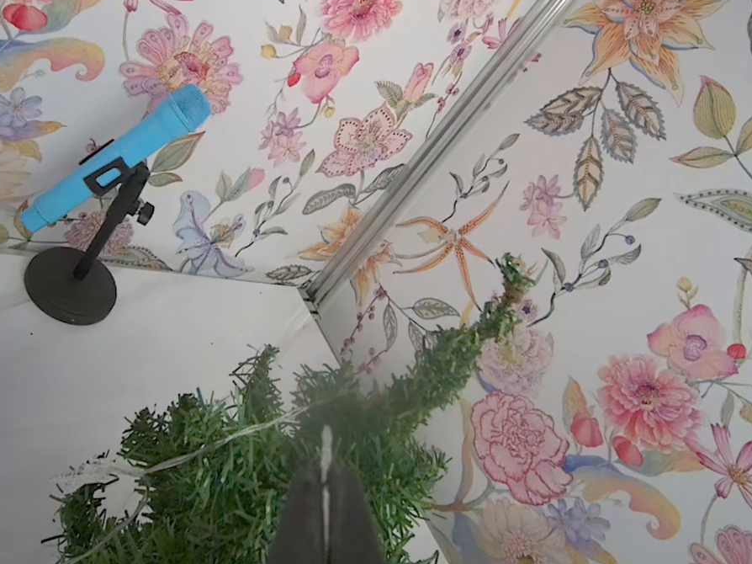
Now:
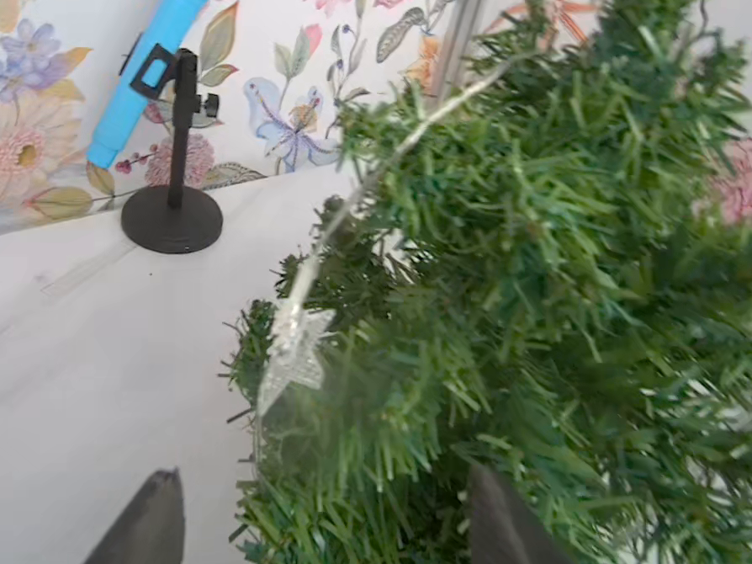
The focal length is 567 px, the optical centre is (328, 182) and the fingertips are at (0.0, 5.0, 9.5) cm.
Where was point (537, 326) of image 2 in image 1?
out of view
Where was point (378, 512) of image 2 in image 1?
out of view
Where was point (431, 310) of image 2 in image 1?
[198, 551]
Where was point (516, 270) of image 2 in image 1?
out of view
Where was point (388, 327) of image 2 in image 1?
[173, 543]
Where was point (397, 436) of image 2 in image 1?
out of view
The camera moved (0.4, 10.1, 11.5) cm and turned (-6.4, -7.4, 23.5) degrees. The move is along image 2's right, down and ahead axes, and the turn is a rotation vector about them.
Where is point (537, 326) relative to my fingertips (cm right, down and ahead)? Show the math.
In image 1: out of view, so can't triangulate
Depth by eye ≈ 16.0 cm
Right of the camera ≈ 5.9 cm
Down from the camera ≈ 3.8 cm
Offset = (right, down, depth) - fingertips = (5.9, 3.8, 16.0) - (0.0, 5.0, 9.5) = (5.9, -1.2, 6.5) cm
Between the fingers? no
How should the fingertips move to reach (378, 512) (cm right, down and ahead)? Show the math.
In image 1: out of view, so can't triangulate
Depth by eye ≈ 19.9 cm
Right of the camera ≈ 1.7 cm
Down from the camera ≈ 10.8 cm
Offset = (right, down, depth) - fingertips = (1.7, 10.8, 19.9) - (0.0, 5.0, 9.5) = (1.7, 5.8, 10.4) cm
Between the fingers? no
